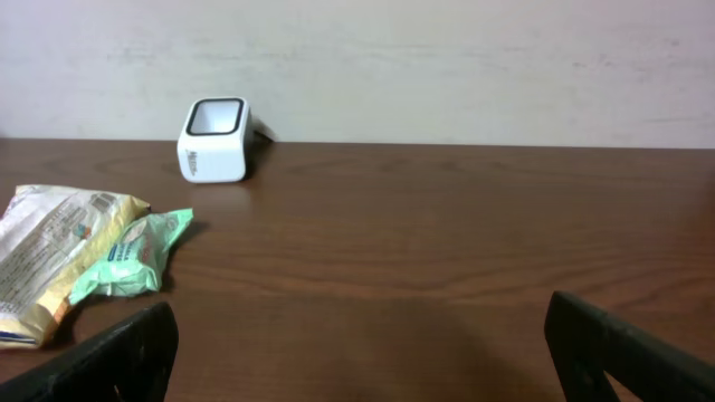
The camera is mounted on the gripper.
To centre the green packet near <125, 273> in a zoomed-in view, which direction should the view window pan, right or left? left
Suppose you list the objects from nearest to farthest relative to the camera. Is the green packet near <125, 273> listed later than the white barcode scanner? no
If two balls were rolled at equal speed straight from the camera, one to the white barcode scanner and one to the green packet near <125, 273>, which object would be hit first, the green packet near <125, 273> or the white barcode scanner? the green packet
When a scanner sweeps this picture from top to bottom, does it reach the white barcode scanner earlier than the green packet near <125, 273>? yes
